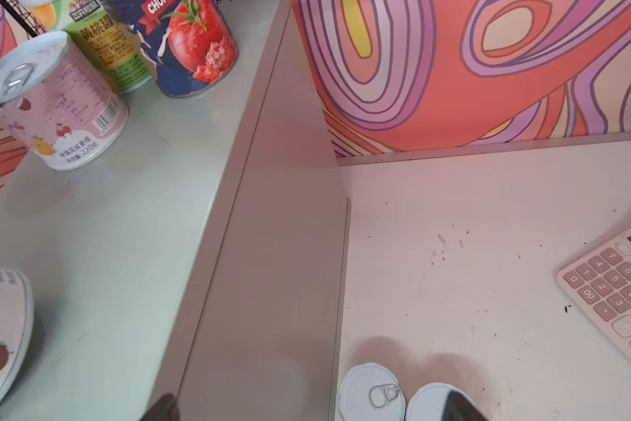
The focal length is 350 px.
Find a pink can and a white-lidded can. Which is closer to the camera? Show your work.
Pink can: pixel (44, 94), depth ≈ 23.3 cm
White-lidded can: pixel (371, 399), depth ≈ 38.7 cm
Compare the depths: 23.3 < 38.7
Closer to the camera: pink can
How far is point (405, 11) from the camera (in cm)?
48.4
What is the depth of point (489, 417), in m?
0.398
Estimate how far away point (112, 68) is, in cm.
29.7
